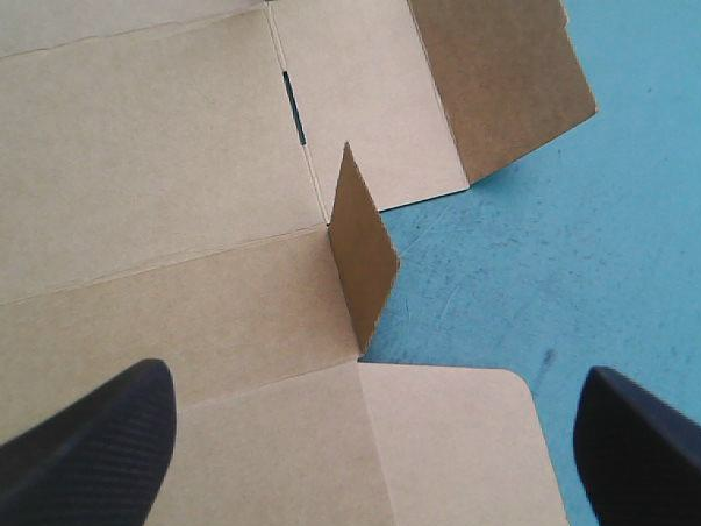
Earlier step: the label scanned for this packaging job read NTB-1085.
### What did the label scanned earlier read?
The label read NTB-1085.

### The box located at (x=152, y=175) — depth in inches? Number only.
15.6

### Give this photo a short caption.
Unfolded cardboard on a blue surface

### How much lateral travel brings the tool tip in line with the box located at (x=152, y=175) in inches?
left 6.0

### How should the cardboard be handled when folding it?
Gently, along its existing creases.

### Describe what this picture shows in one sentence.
An unfolded piece of brown cardboard with creases and flaps lies on a blue surface, with two dark gripper fingers at the bottom corners.

